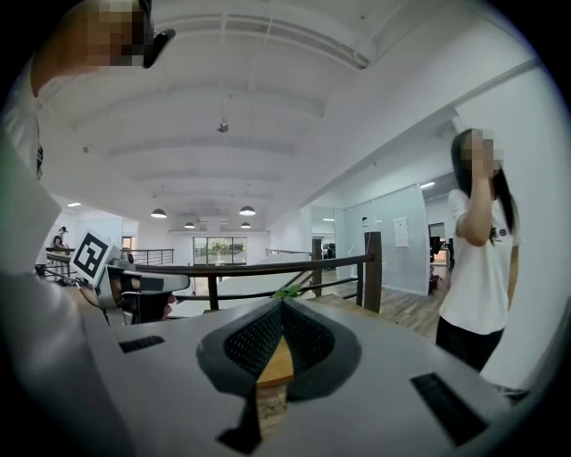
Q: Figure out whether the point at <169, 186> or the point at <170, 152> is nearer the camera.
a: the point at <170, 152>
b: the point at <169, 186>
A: a: the point at <170, 152>
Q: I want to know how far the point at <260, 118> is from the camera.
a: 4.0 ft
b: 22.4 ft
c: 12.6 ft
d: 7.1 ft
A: d: 7.1 ft
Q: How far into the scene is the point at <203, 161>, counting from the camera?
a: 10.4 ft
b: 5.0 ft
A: a: 10.4 ft
